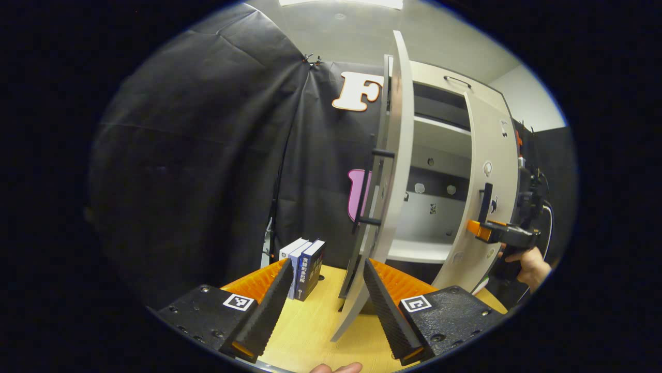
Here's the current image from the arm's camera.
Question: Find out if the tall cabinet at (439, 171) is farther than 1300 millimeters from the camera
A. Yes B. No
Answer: B

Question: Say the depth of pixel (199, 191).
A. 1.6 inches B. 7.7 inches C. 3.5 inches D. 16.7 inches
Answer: D

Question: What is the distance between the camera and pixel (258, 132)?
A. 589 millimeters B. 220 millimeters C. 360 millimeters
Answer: A

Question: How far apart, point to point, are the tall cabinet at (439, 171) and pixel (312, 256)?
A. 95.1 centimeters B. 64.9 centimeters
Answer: B

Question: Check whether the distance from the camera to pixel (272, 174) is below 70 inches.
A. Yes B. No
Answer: A

